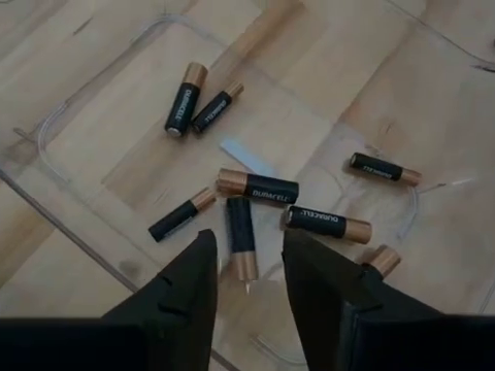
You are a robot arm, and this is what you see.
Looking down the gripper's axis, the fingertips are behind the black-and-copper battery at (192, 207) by 8.9 cm.
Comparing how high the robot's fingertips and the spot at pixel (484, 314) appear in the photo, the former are higher.
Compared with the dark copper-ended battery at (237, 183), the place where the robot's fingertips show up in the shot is lower.
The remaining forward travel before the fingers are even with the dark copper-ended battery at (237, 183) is 9.3 cm.
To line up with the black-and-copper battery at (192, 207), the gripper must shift left.
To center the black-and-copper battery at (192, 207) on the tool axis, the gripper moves 2.3 cm left and 2.4 cm down.
